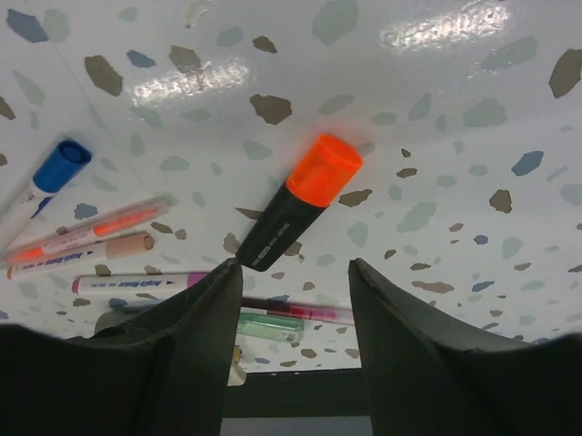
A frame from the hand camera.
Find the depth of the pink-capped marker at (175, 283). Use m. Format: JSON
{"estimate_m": 0.258}
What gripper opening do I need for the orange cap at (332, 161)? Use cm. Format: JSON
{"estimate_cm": 2.5}
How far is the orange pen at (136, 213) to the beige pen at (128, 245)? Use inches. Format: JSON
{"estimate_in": 1.2}
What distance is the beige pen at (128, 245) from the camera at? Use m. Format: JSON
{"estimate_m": 0.232}
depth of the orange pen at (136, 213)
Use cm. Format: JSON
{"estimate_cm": 21.4}
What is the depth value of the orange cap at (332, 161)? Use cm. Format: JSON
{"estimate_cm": 16.9}
